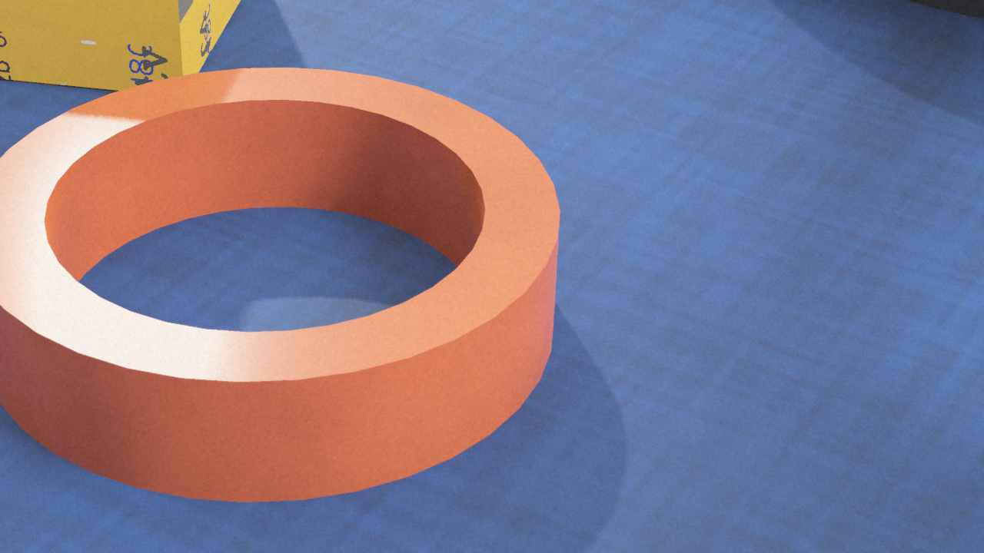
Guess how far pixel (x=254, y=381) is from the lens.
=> ~0.300 meters.
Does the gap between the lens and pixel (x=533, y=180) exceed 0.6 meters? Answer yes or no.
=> No.
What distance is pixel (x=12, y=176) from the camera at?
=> ~0.348 meters.
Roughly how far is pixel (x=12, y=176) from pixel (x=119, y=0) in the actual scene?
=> ~0.075 meters.
